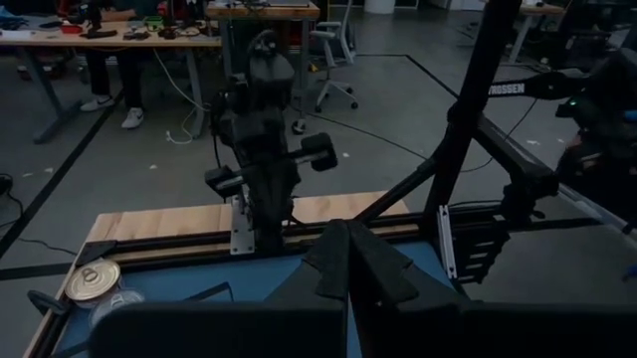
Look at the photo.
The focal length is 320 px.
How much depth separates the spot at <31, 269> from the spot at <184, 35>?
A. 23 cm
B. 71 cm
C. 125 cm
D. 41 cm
B
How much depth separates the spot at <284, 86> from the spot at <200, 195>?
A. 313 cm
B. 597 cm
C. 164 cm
C
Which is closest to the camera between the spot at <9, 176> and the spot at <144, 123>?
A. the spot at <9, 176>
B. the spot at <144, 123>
A
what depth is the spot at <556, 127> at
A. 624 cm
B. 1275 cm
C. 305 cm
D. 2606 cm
C
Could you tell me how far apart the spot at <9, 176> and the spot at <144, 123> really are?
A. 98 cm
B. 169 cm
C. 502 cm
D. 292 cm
A
